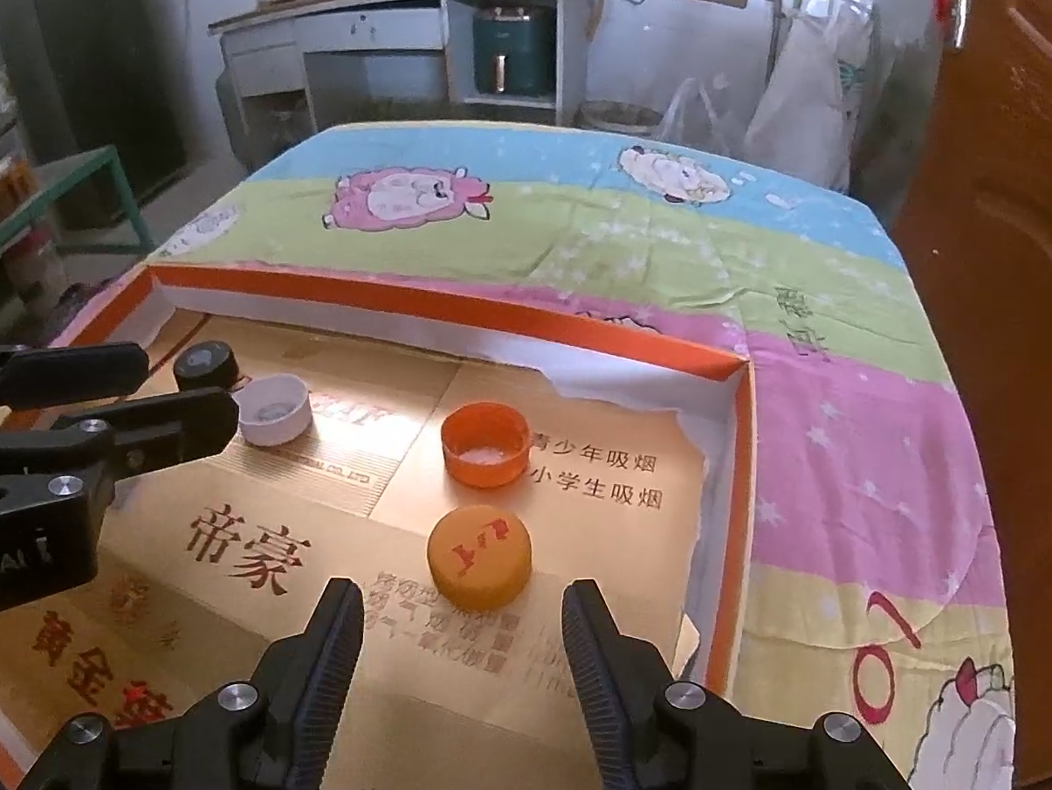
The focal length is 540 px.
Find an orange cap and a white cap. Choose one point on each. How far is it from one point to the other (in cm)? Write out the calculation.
Orange cap: pixel (478, 546), depth: about 15.1 cm
White cap: pixel (275, 408), depth: about 19.7 cm
Offset across the image: about 8.8 cm
Depth offset = 19.7 - 15.1 = 4.6 cm
Straight-line distance = sqrt(offset across the image^2 + depth offset^2) = sqrt(8.8^2 + 4.6^2) = 9.9 cm
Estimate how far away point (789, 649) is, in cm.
14.1
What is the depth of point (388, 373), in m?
0.220
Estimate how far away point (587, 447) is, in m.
0.188
